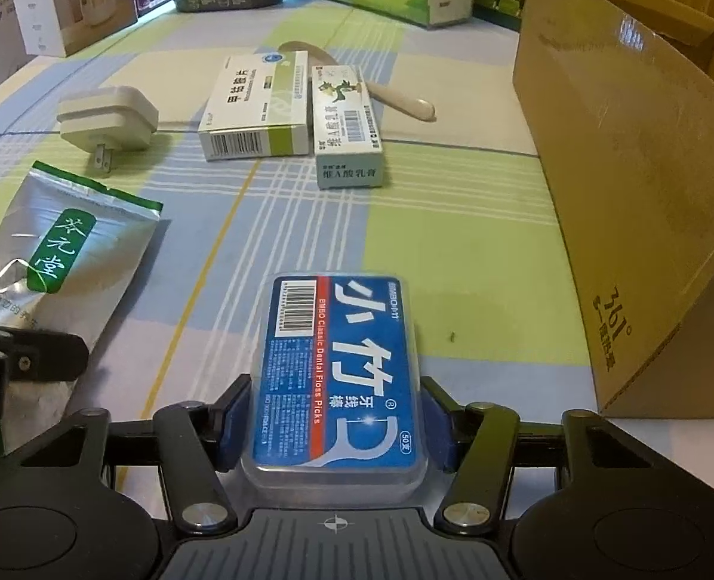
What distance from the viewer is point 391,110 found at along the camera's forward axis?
324 millimetres

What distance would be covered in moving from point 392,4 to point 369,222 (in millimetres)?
390

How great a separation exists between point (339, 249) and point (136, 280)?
0.105m

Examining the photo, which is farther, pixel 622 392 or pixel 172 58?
pixel 172 58

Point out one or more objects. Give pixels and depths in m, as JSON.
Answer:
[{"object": "floss box", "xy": [336, 373], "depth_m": 0.127}]

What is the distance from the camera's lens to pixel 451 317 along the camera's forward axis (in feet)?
0.653

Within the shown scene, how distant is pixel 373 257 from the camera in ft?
0.729

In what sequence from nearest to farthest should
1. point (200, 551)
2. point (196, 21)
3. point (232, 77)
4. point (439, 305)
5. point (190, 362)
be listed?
point (200, 551) → point (190, 362) → point (439, 305) → point (232, 77) → point (196, 21)

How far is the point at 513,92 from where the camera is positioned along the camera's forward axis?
361mm

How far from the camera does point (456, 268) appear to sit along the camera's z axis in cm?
21.9

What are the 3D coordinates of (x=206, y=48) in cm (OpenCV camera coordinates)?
(-16.1, -26.1, 41.5)

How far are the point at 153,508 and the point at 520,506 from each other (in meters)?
0.121

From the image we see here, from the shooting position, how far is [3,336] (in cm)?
11.1

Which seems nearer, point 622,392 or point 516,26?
point 622,392

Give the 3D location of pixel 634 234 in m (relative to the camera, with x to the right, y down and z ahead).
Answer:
(0.108, -0.021, 0.149)

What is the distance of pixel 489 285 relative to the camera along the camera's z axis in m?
0.213

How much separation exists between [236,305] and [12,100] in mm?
432

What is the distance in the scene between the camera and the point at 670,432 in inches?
6.21
